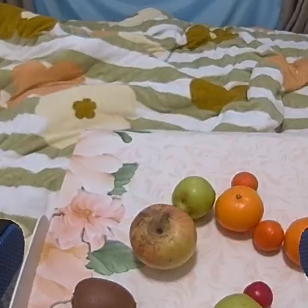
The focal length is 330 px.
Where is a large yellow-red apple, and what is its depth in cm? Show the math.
Pixel: (163, 236)
Endpoints: (130, 237), (196, 237)
Size in pixels = 196 − 130 = 66 px
Actual size ≈ 6.9 cm
Distance from the camera = focal length × actual size / size in pixels = 330 × 6.9 / 66 = 34.5 cm
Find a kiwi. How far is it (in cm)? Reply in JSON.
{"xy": [104, 305], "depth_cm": 27.8}
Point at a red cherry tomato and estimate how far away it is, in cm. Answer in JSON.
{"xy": [257, 293], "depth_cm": 29.6}
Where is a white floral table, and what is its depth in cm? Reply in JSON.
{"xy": [273, 166], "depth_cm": 47.8}
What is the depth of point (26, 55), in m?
1.035
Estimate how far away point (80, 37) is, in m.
1.038
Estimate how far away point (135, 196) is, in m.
0.437
